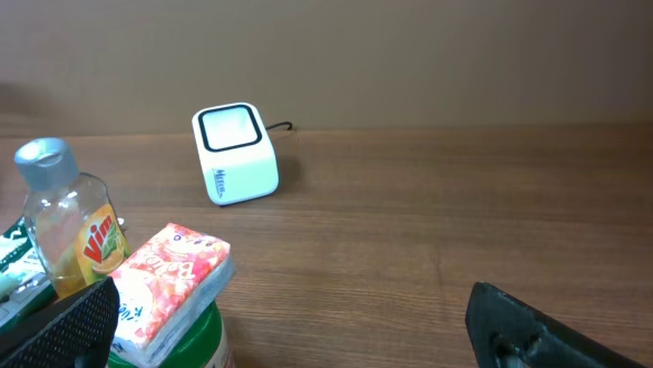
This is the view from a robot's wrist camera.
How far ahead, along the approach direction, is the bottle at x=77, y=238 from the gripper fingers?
12.7 centimetres

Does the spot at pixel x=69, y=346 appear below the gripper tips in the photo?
Yes

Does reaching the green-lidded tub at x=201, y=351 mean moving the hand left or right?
Left

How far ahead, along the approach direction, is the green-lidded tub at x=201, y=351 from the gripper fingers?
6.1 centimetres

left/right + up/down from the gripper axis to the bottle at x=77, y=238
14.6 centimetres to the left, then 7.4 centimetres down

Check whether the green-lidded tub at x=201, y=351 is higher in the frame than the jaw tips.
No

